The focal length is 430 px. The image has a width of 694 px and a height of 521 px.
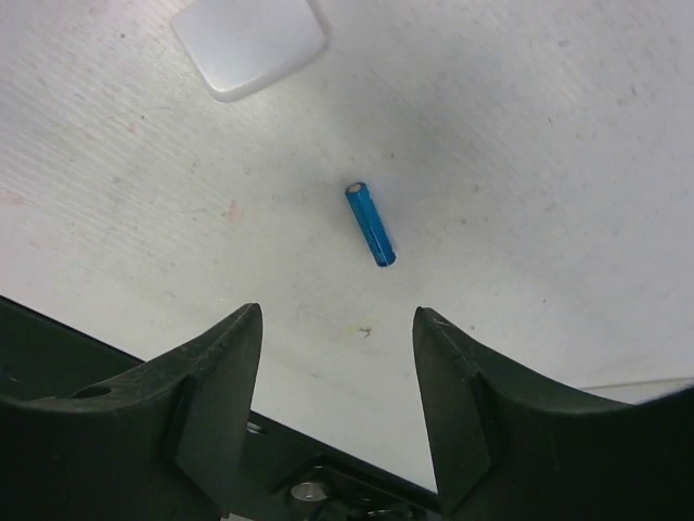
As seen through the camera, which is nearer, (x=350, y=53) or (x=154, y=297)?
(x=350, y=53)

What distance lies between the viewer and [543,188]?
19.3cm

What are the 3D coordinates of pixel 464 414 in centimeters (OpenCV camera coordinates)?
(2.4, 3.1, 8.6)

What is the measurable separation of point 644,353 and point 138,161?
0.982 ft

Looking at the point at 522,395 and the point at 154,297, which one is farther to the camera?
the point at 154,297

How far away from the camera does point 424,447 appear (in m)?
0.318

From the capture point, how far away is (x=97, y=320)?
9.52 inches

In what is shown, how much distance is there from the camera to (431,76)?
0.544ft

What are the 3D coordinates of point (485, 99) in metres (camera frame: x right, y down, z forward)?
(0.056, -0.064, 0.171)

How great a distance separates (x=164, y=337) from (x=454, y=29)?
0.217 meters

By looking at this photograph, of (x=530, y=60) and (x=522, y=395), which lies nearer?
(x=522, y=395)

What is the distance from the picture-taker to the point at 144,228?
0.206 meters

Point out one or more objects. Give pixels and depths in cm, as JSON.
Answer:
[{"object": "table", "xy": [542, 130], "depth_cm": 17.8}]

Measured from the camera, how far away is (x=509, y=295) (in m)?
0.230

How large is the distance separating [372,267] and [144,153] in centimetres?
11.8

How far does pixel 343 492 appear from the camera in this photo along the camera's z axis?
32.9cm

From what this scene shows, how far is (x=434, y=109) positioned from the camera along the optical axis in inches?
6.81

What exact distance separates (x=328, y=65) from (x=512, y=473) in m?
0.150
